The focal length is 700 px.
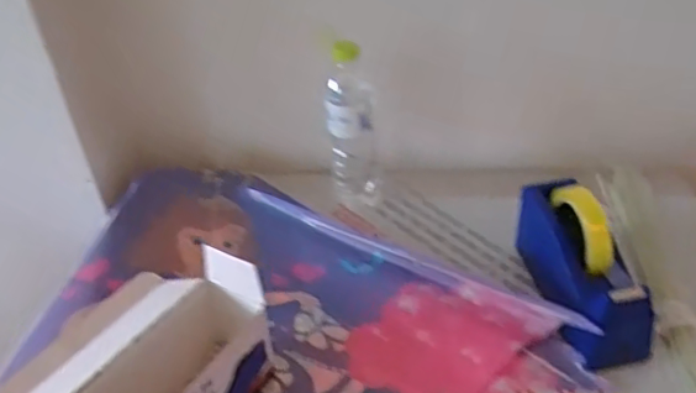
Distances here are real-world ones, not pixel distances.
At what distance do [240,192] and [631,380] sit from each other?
561 mm

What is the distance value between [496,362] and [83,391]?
0.396 meters

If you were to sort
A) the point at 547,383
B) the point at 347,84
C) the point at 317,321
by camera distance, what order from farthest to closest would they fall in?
the point at 347,84, the point at 317,321, the point at 547,383

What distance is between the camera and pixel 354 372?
73.2 centimetres

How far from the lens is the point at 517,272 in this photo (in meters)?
0.842

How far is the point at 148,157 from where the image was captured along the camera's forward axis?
991mm

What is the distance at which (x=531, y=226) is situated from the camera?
802 millimetres

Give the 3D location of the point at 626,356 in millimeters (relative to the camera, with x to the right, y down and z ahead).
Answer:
(277, 159, 699)

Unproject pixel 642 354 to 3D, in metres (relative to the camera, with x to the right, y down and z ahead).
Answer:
(0.293, 0.157, 0.700)

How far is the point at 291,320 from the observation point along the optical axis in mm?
794

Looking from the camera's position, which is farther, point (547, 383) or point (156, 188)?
point (156, 188)

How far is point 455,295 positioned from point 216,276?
27.8cm

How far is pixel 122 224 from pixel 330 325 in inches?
12.11

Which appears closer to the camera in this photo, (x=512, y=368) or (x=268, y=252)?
(x=512, y=368)

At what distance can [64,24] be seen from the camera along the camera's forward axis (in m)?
0.881

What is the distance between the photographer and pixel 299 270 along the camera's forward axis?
0.856 m

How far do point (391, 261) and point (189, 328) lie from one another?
25.9 centimetres

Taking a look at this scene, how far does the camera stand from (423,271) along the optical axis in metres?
0.824

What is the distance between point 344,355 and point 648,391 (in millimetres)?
303

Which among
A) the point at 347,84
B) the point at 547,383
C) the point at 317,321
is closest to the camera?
the point at 547,383

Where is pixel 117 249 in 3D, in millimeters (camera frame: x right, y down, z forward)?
(-287, 65, 875)

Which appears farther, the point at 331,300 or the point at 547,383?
the point at 331,300

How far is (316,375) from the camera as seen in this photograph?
0.731 m
